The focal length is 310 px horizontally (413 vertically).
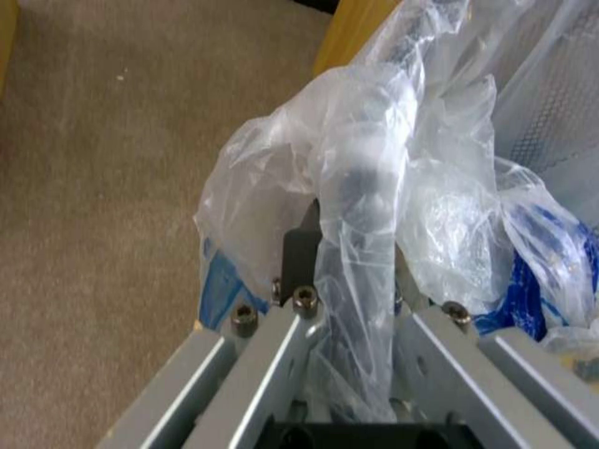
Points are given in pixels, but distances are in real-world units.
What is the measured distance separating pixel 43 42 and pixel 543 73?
2.526 ft

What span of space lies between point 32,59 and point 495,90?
28.81 inches

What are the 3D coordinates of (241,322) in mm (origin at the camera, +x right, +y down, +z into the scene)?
(-18, 22, 93)

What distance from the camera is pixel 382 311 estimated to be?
0.315 feet

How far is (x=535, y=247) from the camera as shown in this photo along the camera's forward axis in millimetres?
144

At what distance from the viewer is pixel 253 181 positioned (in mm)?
140

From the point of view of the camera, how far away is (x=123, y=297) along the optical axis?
462 millimetres

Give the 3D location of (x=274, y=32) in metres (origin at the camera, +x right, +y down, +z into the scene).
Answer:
(-0.074, -0.420, 0.878)

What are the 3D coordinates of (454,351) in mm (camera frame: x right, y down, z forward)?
(39, 24, 77)

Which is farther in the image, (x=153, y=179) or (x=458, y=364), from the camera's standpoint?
(x=153, y=179)

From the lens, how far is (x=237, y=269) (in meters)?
0.143

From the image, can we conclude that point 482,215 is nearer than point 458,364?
No

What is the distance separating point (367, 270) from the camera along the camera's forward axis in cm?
9.8

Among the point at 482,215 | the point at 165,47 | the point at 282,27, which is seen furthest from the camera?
the point at 282,27

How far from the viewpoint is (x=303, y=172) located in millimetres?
131

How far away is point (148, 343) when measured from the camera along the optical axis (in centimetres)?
45.3

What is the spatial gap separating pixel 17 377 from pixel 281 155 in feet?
1.494

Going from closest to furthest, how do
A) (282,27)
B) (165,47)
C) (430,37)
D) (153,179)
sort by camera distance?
(430,37) → (153,179) → (165,47) → (282,27)

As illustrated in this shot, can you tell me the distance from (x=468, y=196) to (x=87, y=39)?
74.5 cm

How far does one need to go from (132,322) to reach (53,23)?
49.5 cm

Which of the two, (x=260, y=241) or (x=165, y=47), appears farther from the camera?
(x=165, y=47)

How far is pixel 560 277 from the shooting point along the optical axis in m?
0.137
